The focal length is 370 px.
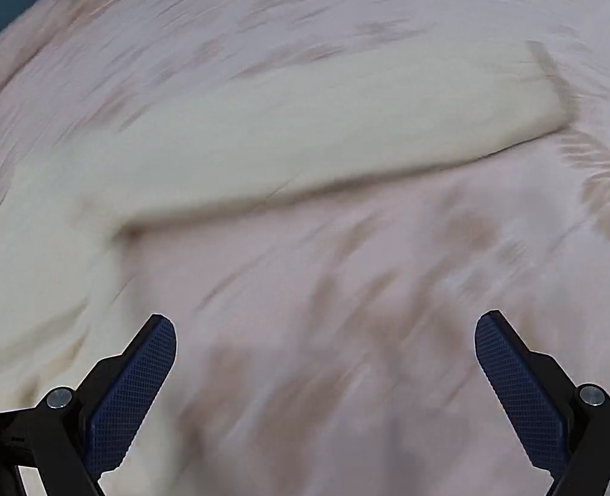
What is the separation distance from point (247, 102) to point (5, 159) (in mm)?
573

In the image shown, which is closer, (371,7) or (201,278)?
(201,278)

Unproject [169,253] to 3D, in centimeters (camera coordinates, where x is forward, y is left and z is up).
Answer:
(31.2, 11.8, -0.6)

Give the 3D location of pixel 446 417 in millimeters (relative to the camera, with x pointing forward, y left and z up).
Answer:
(189, -79, -99)

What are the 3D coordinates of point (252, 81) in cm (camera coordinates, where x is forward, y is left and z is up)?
(41.1, 6.4, 19.6)

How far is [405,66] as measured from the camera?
0.351m

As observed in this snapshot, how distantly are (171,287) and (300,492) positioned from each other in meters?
0.185

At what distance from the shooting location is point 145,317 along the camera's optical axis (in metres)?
0.285

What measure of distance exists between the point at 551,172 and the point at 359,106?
187 millimetres

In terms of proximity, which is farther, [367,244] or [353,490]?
[367,244]

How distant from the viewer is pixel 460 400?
0.191 metres

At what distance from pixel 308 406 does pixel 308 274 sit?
9.2 cm

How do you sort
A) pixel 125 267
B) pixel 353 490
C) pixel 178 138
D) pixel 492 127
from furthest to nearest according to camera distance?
pixel 178 138 → pixel 125 267 → pixel 492 127 → pixel 353 490

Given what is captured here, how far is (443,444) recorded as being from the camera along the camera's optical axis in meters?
0.182

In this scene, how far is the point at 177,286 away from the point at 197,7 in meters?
0.626

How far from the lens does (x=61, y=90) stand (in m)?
0.634

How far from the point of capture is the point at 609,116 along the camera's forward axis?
0.248m

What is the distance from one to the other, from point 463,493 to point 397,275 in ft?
0.485

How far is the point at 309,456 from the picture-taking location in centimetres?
20.0

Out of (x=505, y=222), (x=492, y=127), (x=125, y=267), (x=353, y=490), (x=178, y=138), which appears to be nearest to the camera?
(x=353, y=490)

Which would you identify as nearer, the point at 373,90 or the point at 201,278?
the point at 201,278

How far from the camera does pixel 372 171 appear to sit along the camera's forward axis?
293 mm

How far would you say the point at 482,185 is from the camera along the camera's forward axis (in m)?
0.257
